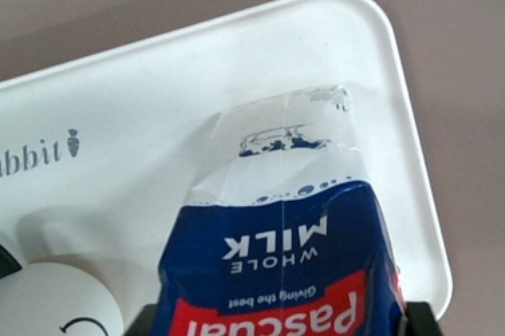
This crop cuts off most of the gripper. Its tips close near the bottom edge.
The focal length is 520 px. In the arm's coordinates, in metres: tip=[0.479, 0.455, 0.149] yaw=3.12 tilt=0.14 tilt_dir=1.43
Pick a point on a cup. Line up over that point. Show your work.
Cup: pixel (47, 317)
Where the gripper would land: (303, 170)
Gap right in the picture ≈ -0.130 m
Gap up in the picture ≈ -0.058 m
Picture right, in the arm's axes = (cos(yaw), sin(yaw)) = (cos(3.12), sin(3.12)) = (-1.000, 0.022)
Picture up, in the arm's axes = (-sin(yaw), cos(yaw)) = (-0.022, -1.000)
Move = gap right × picture right + gap up × picture up = -0.130 × (-1.000, 0.022) + (-0.058) × (-0.022, -1.000) = (0.131, 0.055) m
Target = tip + move = (0.479, 0.455) + (0.131, 0.055) = (0.610, 0.510) m
Length of the move = √(0.131² + 0.055²) = 0.142 m
Lined up before moving (within 0.02 m)? 0.142 ≥ 0.02, so no
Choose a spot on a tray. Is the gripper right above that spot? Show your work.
Tray: pixel (66, 162)
Where the gripper would land: (303, 170)
Gap right in the picture ≈ -0.137 m
Gap up in the picture ≈ 0.008 m
Picture right, in the arm's axes = (cos(yaw), sin(yaw)) = (cos(3.12), sin(3.12)) = (-1.000, 0.022)
Picture up, in the arm's axes = (-sin(yaw), cos(yaw)) = (-0.022, -1.000)
Move = gap right × picture right + gap up × picture up = -0.137 × (-1.000, 0.022) + 0.008 × (-0.022, -1.000) = (0.137, -0.011) m
Target = tip + move = (0.479, 0.455) + (0.137, -0.011) = (0.616, 0.444) m
Length of the move = √(0.137² + (-0.011)²) = 0.137 m
Lined up (within 0.02 m)? 0.137 ≥ 0.02, so no
